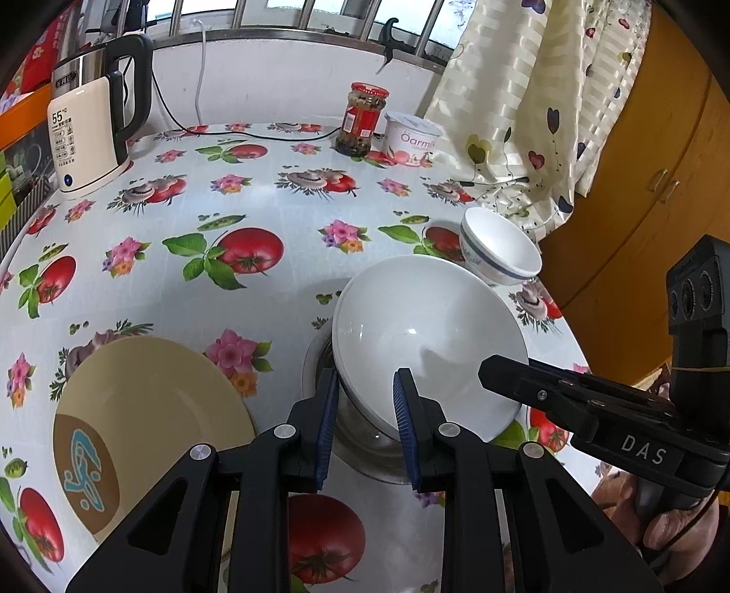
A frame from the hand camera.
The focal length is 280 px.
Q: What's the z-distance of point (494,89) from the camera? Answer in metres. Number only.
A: 0.425
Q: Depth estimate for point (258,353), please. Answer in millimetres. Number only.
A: 199
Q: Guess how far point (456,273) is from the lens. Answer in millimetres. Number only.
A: 170
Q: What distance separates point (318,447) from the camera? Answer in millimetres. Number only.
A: 75
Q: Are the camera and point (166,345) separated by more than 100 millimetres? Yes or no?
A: yes
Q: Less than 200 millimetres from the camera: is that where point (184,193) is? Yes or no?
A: no
